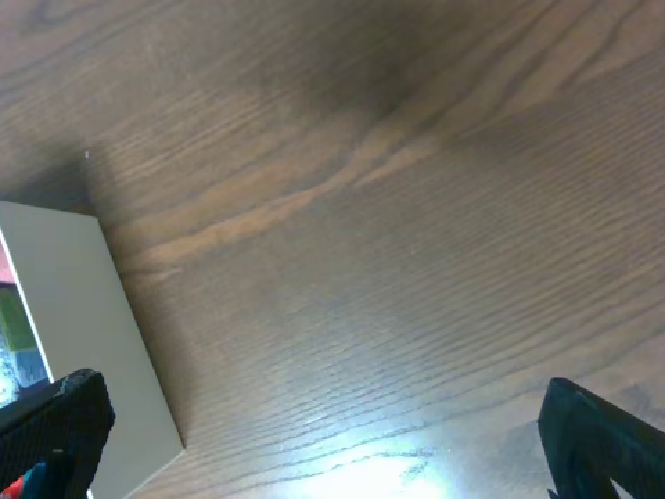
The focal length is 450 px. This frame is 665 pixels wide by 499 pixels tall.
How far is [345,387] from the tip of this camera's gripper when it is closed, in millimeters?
215

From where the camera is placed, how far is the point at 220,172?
1.070ft

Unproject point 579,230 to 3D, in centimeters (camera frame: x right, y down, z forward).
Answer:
(15.3, -1.2, 28.2)

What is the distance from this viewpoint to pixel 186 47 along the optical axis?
33.7 cm

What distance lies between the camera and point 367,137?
309 millimetres

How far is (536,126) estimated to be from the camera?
11.41 inches

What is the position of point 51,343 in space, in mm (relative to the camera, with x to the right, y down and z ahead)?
(-158, 53, 247)

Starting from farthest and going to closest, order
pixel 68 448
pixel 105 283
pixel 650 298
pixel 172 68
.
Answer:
pixel 172 68, pixel 105 283, pixel 650 298, pixel 68 448

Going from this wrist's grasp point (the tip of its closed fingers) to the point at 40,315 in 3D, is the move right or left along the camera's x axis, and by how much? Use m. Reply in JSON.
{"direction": "left", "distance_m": 0.162}

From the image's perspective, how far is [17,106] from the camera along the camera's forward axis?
0.362 m

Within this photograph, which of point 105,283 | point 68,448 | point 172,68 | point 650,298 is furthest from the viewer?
point 172,68

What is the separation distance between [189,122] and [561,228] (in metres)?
0.268

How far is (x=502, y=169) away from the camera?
0.292m

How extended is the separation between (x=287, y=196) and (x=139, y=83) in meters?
0.152

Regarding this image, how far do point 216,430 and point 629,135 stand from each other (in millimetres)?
333

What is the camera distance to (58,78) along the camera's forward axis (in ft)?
1.168

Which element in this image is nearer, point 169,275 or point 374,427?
point 374,427

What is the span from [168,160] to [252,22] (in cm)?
12.0

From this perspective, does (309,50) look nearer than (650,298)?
No

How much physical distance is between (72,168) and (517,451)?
0.379 metres

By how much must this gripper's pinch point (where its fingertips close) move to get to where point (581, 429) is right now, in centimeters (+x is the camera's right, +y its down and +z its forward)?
(4.8, -0.2, -1.3)

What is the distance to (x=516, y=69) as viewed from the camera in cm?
29.4

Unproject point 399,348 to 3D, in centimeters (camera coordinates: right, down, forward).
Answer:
(4.4, 6.5, 29.7)

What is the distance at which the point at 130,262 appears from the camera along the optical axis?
33.5cm

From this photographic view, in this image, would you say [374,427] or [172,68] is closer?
[374,427]

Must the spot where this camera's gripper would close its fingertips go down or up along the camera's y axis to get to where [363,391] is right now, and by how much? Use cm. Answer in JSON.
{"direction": "down", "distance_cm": 6.0}

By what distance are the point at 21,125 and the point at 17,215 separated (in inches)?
5.53
